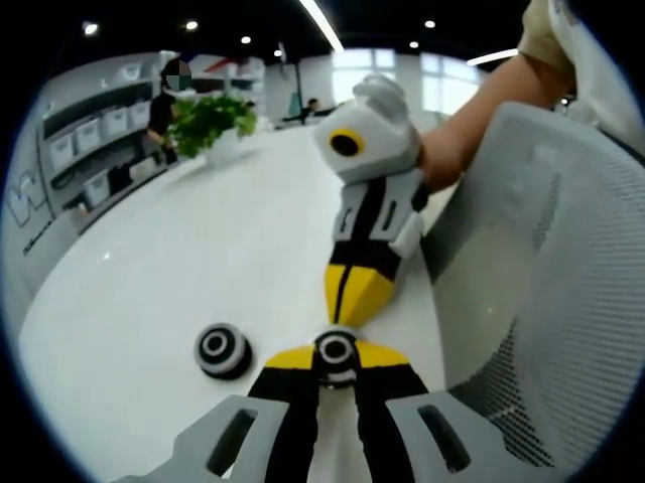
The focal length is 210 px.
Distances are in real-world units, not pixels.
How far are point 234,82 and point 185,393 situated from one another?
3974 mm

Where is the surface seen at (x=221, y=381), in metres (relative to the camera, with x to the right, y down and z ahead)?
(-0.080, 0.098, 0.119)

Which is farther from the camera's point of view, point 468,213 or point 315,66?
point 315,66

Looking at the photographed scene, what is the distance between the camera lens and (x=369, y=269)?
14.7 cm

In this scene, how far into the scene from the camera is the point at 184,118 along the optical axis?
1.639 ft

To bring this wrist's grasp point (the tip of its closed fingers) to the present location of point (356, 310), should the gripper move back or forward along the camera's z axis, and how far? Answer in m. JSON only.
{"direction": "forward", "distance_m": 0.031}

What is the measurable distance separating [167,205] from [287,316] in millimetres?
490

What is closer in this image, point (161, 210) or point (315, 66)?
point (161, 210)

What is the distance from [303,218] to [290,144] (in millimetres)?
694

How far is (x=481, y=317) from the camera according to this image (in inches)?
5.61

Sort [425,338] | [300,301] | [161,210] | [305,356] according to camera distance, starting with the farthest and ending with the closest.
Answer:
[161,210] > [300,301] > [425,338] > [305,356]

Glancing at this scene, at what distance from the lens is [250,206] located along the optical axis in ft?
1.129

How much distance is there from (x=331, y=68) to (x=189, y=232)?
5040 mm

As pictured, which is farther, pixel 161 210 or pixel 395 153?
pixel 161 210

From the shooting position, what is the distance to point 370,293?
0.148 meters

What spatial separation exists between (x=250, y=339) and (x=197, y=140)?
0.723 m

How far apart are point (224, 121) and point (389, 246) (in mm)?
709

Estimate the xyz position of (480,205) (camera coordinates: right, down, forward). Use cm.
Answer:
(14.7, -4.1, 17.2)

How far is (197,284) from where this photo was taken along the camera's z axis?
0.661 feet

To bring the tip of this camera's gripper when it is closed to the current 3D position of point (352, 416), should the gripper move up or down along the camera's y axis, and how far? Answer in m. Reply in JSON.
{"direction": "down", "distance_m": 0.045}

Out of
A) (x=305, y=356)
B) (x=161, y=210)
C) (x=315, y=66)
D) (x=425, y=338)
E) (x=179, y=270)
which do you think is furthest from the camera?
(x=315, y=66)

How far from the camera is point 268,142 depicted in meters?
0.985

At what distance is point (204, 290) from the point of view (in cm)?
19.4

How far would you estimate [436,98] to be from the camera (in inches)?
136.07

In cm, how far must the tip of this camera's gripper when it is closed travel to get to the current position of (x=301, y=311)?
6.2

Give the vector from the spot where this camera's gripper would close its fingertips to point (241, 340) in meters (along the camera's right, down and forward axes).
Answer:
(-0.066, 0.007, 0.016)

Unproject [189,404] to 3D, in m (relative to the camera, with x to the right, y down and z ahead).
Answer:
(-0.103, 0.115, 0.099)
